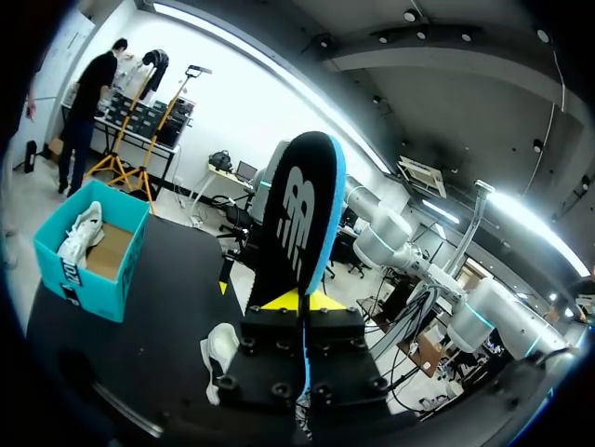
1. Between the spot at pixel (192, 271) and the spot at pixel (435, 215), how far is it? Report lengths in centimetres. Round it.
around 715 cm
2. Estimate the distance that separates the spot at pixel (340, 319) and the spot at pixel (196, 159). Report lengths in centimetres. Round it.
around 346 cm
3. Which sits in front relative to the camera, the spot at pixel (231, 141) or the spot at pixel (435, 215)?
the spot at pixel (231, 141)
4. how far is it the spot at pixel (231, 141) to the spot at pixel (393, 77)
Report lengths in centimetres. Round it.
around 308 cm
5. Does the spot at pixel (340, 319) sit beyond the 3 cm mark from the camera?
yep
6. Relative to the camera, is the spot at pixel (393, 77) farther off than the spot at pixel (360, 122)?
nope
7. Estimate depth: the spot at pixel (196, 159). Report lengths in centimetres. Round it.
around 286 cm
